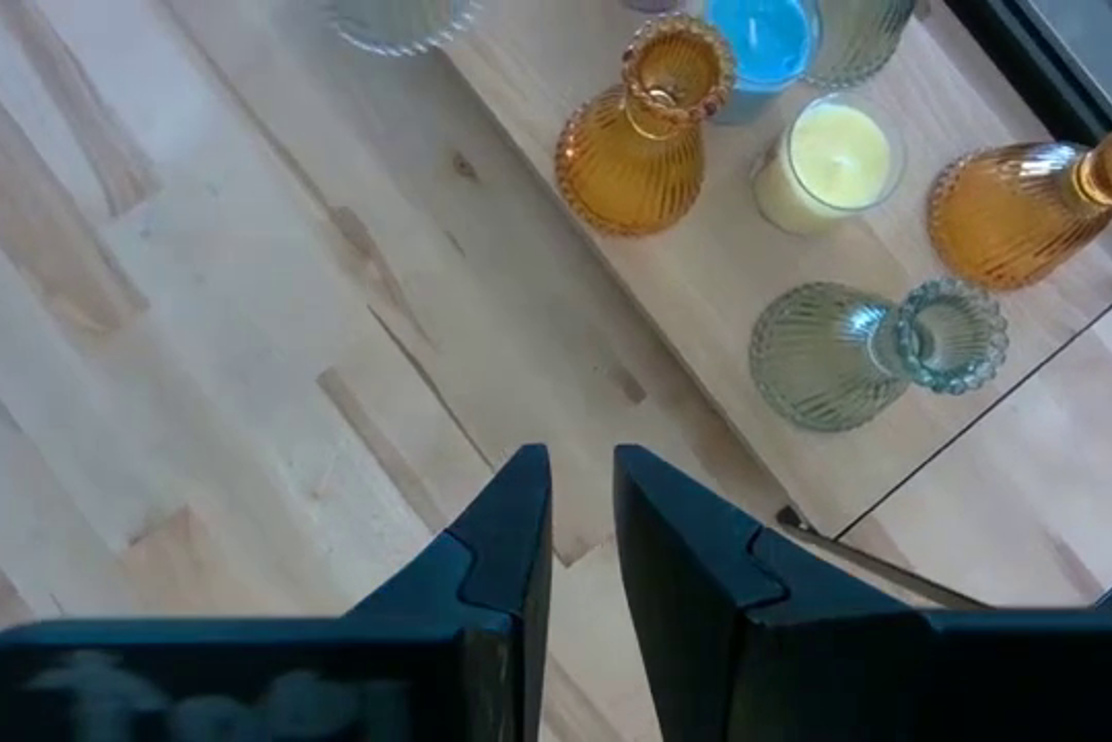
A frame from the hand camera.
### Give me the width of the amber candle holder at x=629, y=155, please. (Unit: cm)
That'd be about 5.2 cm.

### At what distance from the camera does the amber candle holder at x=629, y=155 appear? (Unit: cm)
It's about 27.0 cm away.

